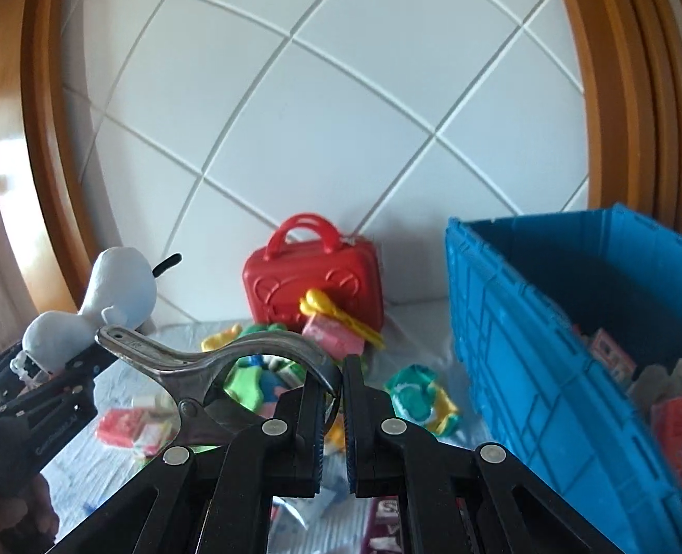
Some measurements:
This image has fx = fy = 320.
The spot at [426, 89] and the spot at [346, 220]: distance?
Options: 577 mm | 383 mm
383 mm
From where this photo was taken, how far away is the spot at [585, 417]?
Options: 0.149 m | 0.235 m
0.149 m
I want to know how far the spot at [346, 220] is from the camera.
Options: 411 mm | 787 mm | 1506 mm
787 mm
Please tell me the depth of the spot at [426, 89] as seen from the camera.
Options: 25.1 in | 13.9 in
25.1 in
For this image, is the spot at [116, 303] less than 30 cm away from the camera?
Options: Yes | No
Yes
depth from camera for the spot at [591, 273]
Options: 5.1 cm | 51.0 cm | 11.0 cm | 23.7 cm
51.0 cm
